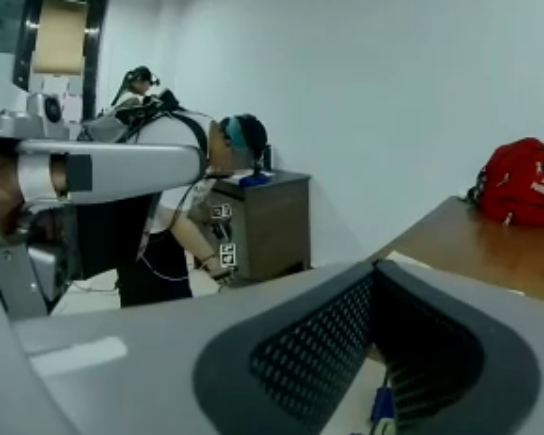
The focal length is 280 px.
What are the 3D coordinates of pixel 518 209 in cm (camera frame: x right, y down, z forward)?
(77.1, 2.7, 70.1)

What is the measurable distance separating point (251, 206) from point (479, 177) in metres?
1.13

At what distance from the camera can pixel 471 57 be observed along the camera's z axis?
0.86m

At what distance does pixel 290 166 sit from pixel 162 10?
8.867 ft

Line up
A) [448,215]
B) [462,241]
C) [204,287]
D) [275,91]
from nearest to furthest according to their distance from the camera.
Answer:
[462,241]
[448,215]
[275,91]
[204,287]

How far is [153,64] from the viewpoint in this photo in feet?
10.61

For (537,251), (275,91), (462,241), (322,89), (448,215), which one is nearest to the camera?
(537,251)

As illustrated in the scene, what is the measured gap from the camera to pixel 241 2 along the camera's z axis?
1997 mm

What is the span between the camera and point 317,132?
5.446 ft

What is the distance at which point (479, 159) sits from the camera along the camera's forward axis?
0.97 m

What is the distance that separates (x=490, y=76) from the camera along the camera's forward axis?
0.82 metres

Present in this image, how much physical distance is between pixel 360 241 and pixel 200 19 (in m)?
2.63

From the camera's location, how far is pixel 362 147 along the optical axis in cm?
143.4

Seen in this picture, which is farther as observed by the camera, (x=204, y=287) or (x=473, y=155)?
(x=204, y=287)

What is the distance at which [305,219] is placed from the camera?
186.8 centimetres

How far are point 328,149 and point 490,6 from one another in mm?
1158

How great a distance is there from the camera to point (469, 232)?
75.8cm

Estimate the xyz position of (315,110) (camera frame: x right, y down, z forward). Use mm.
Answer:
(236, -635, 1630)

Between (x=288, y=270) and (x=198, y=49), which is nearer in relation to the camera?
(x=288, y=270)

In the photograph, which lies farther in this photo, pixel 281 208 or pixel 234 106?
pixel 234 106

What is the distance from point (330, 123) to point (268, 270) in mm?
931

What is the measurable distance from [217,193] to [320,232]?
0.67 m

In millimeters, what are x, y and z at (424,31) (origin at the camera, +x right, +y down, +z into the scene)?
(660, -847, 980)
